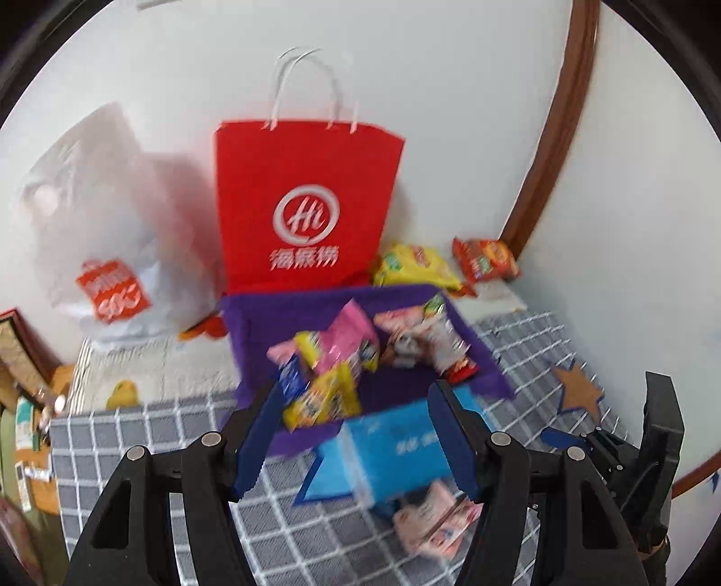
Estimate how far from the lens the point at (124,280) is. Round it. Don't use digits.
Twenty-four centimetres.

Please determine whether the point at (321,539) is closer to the camera than the point at (507,199).
Yes.

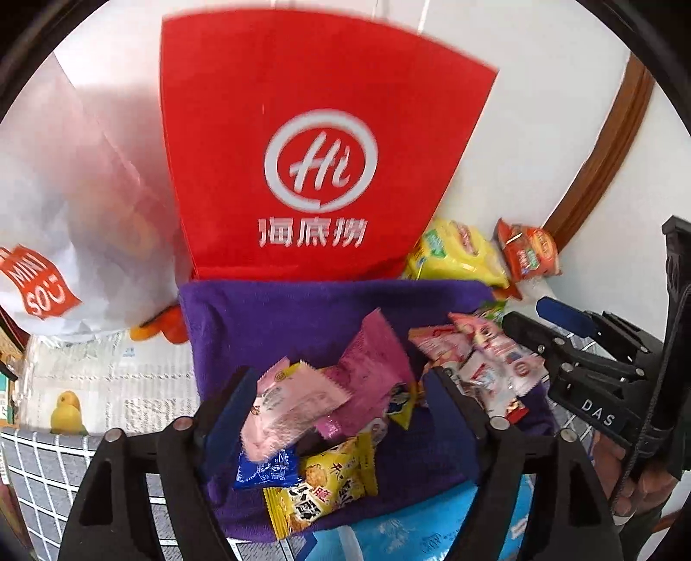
Estimate how far from the lens the point at (387,471) is. Round it. Don't use digits.
Eighteen centimetres.

Please determine whether the point at (453,157) is closer to the camera than the point at (348,519).
No.

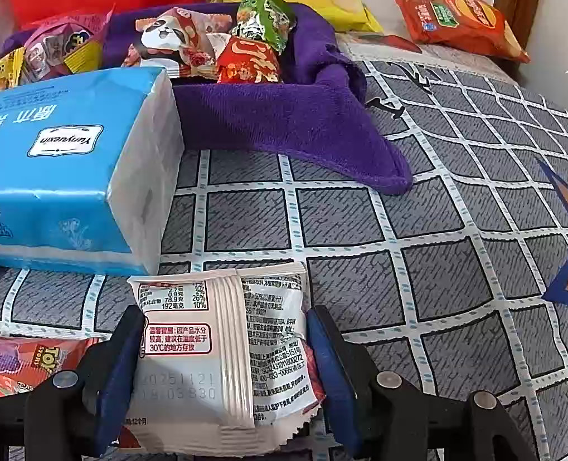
Estimate how far from the lens the point at (286,231) is. Round it. Don't use digits.
Fifteen centimetres.

Please determine whether the point at (318,212) is closer to the camera than the point at (129,263).
No.

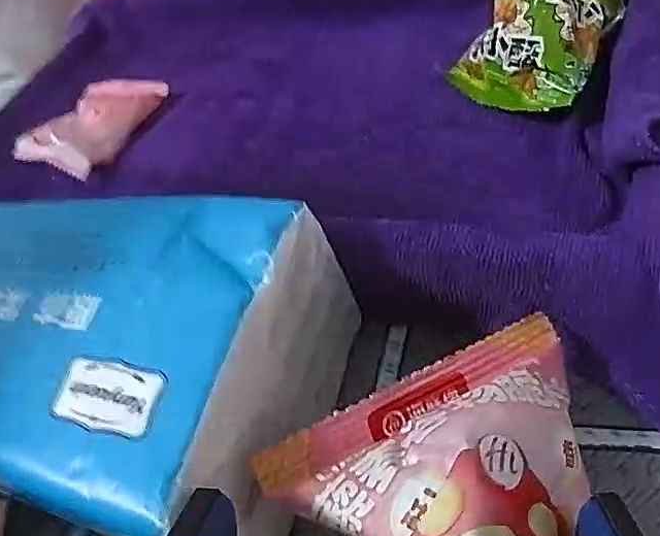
Estimate how far from the lens the point at (538,192) is. Round it. Don't use digits.
Twenty centimetres.

Please determine whether the point at (229,21) is closer to the camera than the point at (624,226).
No.

